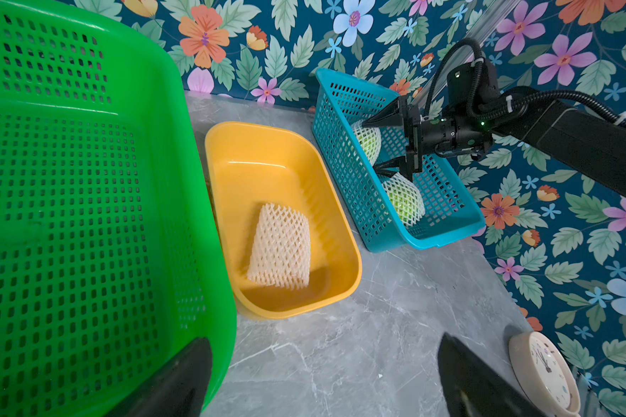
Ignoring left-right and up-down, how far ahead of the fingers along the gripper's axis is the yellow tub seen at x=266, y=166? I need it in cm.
31.6 cm from the fingertips.
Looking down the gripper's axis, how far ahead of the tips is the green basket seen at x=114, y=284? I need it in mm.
107 mm forward.
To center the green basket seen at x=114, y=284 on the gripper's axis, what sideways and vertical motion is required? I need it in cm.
The gripper should go 19.9 cm to the left and 6.6 cm down.
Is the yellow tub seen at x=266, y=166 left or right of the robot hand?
From what I can see, left.
